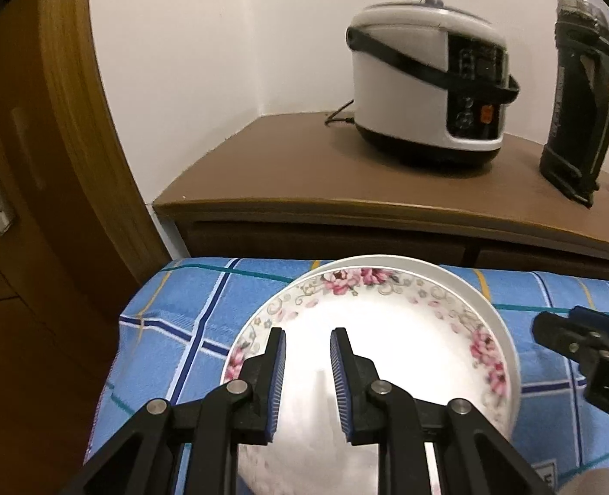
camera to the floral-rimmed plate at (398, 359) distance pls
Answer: It's 6.0 in away.
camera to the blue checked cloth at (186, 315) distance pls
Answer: It's 8.0 in away.
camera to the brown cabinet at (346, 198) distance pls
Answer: It's 9.6 in away.
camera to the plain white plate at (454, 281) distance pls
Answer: It's 8.0 in away.
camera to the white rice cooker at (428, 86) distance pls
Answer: It's 8.2 in away.
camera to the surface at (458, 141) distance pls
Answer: It's 9.2 in away.
